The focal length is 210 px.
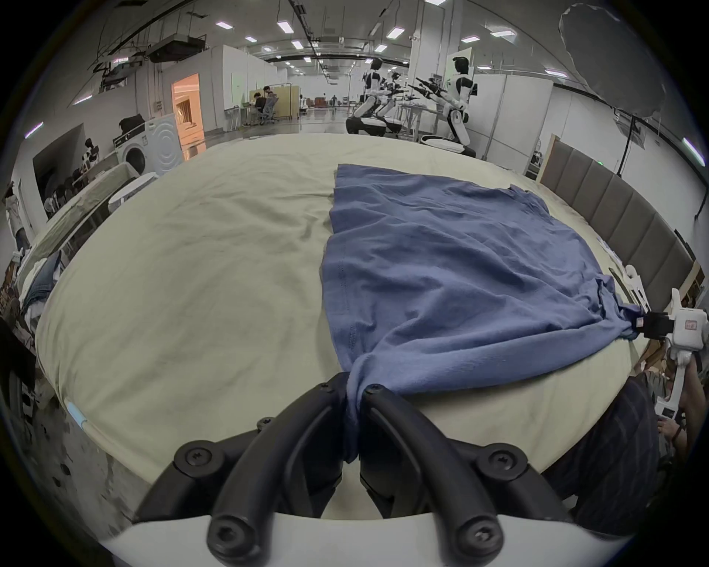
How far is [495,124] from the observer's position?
227.0cm

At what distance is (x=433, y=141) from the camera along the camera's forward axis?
2083mm

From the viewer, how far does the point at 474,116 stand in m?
2.703

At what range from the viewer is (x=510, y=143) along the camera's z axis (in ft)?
6.774

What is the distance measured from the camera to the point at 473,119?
2737mm

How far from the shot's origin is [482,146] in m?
2.648
